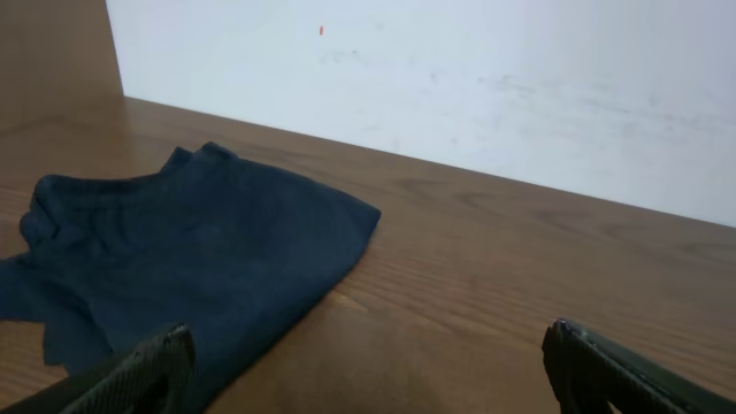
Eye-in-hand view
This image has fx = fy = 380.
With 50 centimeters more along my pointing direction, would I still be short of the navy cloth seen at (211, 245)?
nope

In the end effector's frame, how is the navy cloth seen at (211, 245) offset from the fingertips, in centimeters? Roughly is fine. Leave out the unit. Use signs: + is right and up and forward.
[-13, -9, 19]

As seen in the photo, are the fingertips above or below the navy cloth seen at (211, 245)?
below

